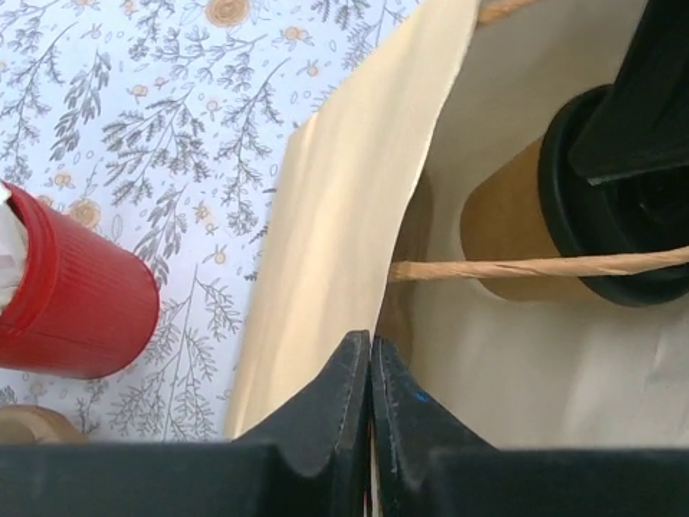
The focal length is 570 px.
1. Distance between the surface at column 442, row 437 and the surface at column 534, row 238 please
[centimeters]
roughly 16.5 centimeters
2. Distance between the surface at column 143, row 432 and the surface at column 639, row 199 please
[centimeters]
roughly 37.0 centimeters
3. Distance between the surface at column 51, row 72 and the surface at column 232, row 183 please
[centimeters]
roughly 20.4 centimeters
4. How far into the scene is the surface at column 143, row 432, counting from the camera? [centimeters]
The surface at column 143, row 432 sits about 42.0 centimeters away.
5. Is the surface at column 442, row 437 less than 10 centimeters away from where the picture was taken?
yes
